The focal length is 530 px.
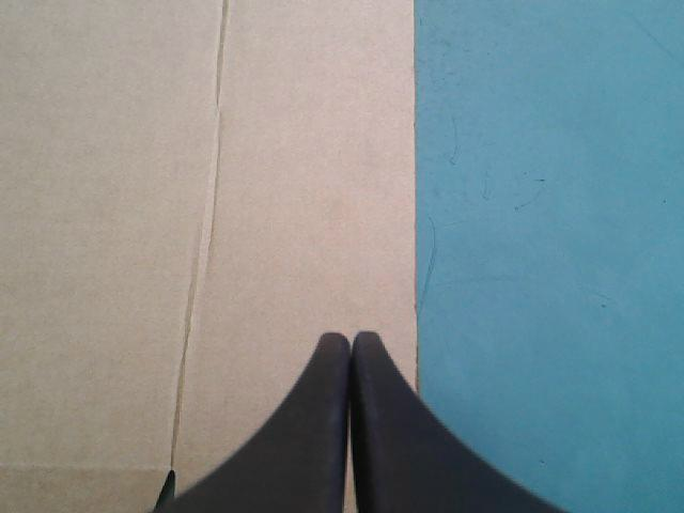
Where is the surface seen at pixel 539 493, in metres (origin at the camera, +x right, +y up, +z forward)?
(0.081, -0.107, 0.219)

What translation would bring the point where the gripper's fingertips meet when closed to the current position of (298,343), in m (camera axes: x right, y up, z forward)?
(-0.020, -0.018, 0.114)

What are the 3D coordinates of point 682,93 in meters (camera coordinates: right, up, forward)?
(0.175, 0.071, 0.273)

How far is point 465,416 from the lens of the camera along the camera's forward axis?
0.228 metres

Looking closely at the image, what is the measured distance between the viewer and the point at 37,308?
240 millimetres

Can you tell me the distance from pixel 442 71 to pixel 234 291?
0.156 m

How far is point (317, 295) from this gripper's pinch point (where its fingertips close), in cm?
12.2

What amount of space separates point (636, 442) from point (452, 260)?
107 mm

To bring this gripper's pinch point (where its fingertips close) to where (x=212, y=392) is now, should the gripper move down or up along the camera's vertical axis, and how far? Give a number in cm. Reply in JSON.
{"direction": "down", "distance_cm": 3.8}

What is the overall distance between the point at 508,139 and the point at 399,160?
56 millimetres

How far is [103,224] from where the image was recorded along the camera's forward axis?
253 millimetres

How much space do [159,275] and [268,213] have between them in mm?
58

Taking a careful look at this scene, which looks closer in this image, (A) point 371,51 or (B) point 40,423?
(B) point 40,423

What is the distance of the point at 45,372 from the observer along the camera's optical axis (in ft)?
0.761

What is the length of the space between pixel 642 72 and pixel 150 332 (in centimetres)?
27.6

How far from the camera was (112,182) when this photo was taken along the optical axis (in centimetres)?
26.0

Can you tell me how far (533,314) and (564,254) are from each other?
0.108 feet

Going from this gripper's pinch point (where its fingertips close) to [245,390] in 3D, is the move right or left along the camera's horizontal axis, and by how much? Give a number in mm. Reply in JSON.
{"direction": "left", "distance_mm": 43}

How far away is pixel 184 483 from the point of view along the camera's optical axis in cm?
21.9

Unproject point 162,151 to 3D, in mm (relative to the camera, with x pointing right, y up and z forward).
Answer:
(-89, 40, 265)

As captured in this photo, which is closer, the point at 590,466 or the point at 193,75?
the point at 590,466

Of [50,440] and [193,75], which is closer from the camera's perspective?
[50,440]

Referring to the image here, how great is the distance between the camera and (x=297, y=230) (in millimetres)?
252

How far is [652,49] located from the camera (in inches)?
11.02

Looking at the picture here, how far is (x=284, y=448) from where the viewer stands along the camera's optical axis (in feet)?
0.244
